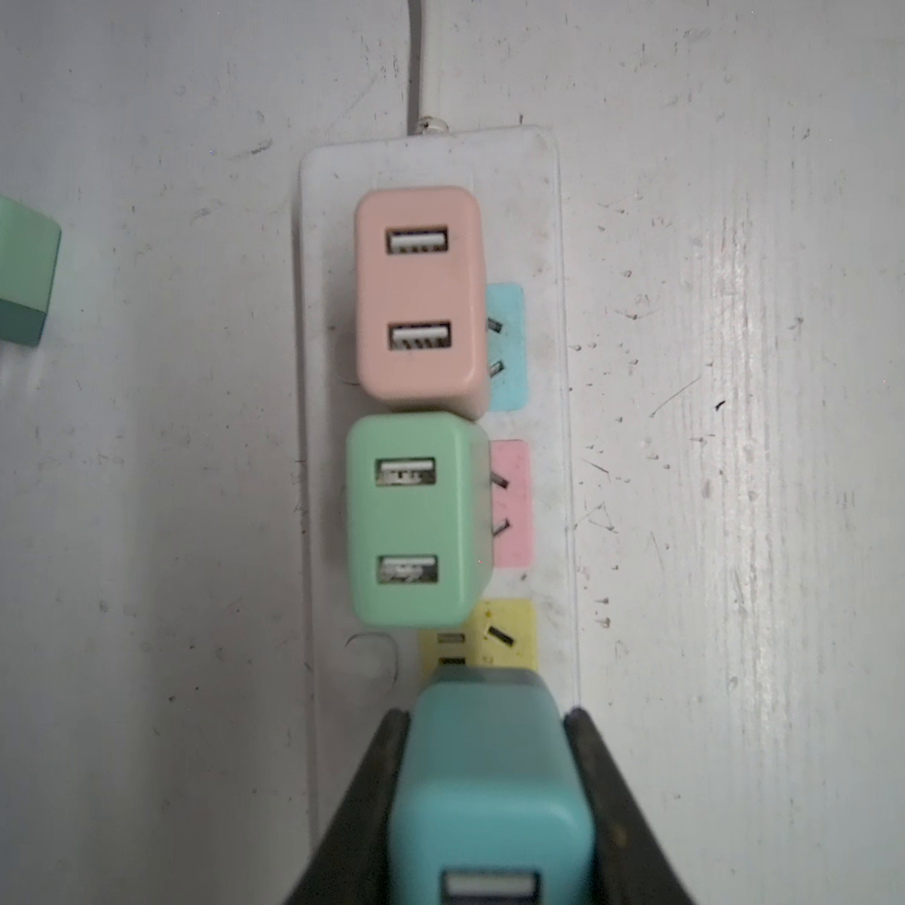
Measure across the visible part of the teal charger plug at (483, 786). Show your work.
True span ≈ 2.5 cm
Opposite edges: (394, 786), (582, 786)
Span in pixels = 582 - 394 = 188 px
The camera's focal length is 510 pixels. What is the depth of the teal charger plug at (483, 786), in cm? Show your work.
Distance = focal length · true span / span in pixels = 510 · 2.5 / 188 = 6.8 cm
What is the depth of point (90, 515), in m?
0.191
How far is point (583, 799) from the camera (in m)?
0.067
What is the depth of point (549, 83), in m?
0.176
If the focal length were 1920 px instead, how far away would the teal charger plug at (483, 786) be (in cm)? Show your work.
Distance = focal length · true span / span in pixels = 1920 · 2.5 / 188 = 25.5 cm
